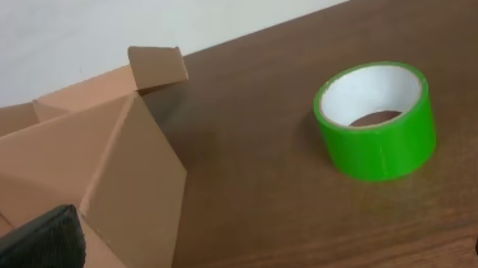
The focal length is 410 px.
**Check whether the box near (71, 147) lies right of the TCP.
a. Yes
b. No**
b

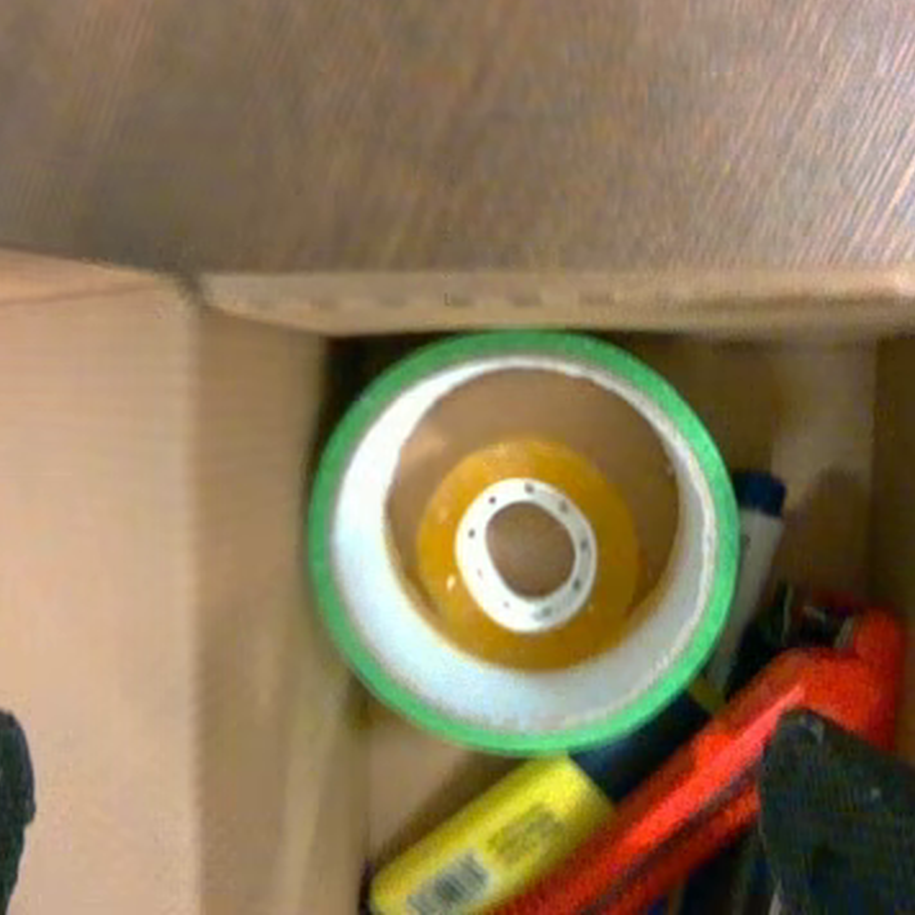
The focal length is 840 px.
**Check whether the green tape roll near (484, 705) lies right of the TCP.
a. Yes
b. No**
a

